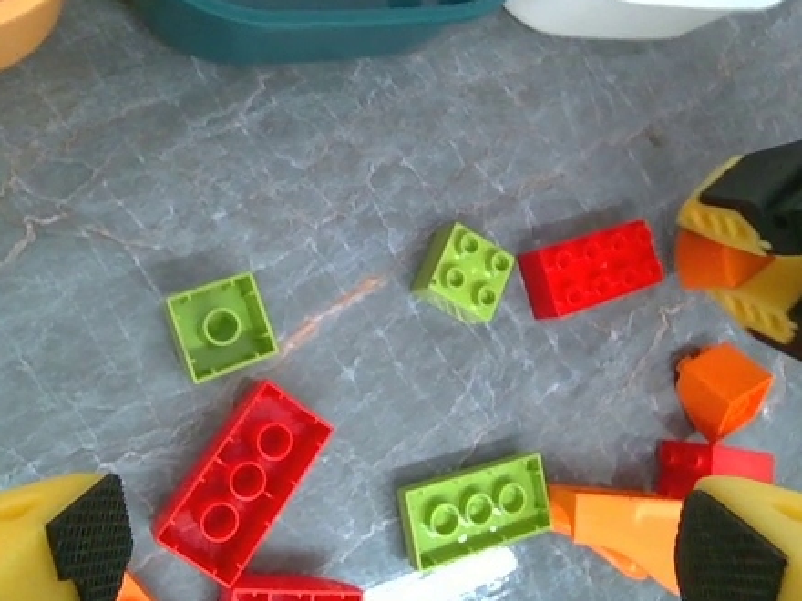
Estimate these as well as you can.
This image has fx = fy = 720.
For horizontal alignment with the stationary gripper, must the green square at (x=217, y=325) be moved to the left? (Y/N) N
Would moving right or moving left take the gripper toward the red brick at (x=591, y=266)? right
